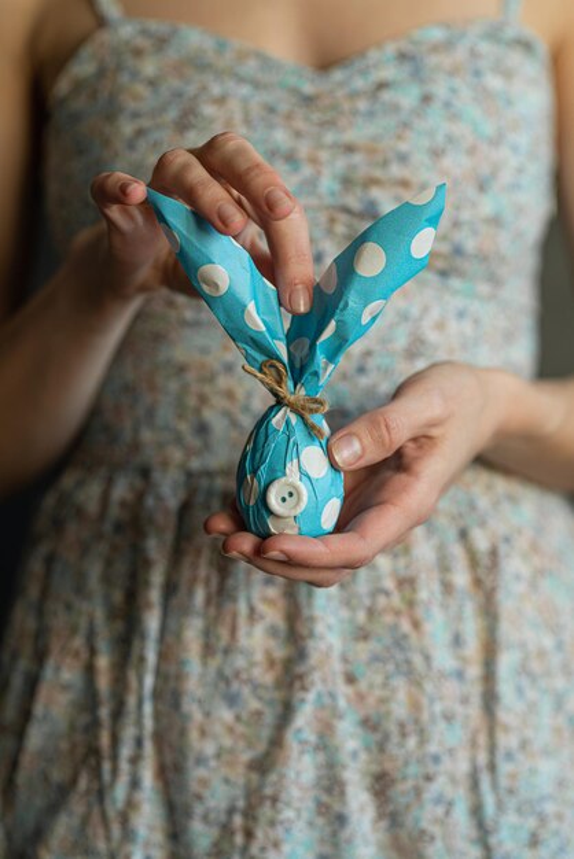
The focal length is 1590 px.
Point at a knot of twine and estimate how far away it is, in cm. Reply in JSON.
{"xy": [286, 398], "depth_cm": 65.6}
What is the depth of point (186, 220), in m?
0.633
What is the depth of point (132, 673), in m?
0.757
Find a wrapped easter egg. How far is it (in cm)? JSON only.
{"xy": [298, 349], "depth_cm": 66.5}
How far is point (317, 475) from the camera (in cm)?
64.9
